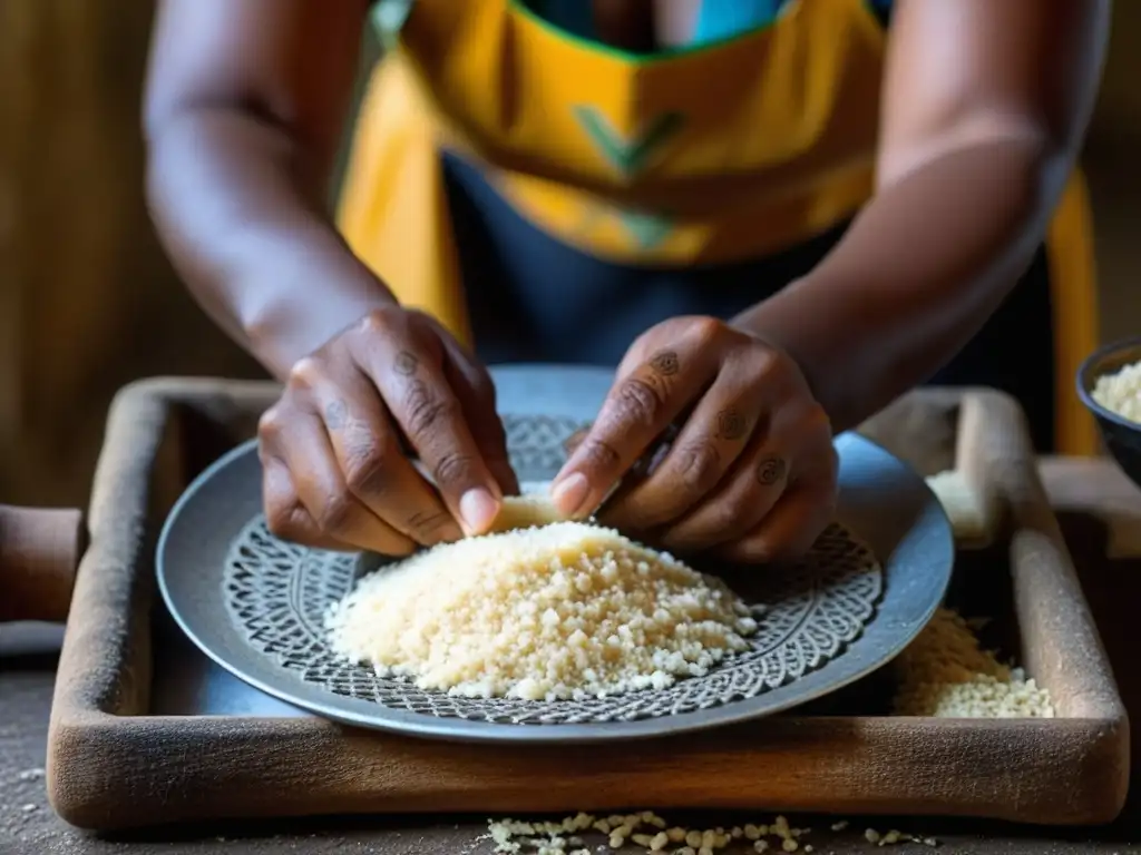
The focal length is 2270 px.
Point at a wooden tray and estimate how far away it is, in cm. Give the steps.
Position in the image: (782, 763)
Edges: (64, 667), (1119, 699)
Apparent size = √((1119 − 64)² + (699 − 667)²) = 1055 px
Actual size ≈ 46.0 cm
Depth = focal length × actual size / apparent size = 2270 × 46.0 / 1055 = 99.0 cm
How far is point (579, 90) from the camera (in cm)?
138.1
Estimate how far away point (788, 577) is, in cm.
112.0
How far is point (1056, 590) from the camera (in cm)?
109.5
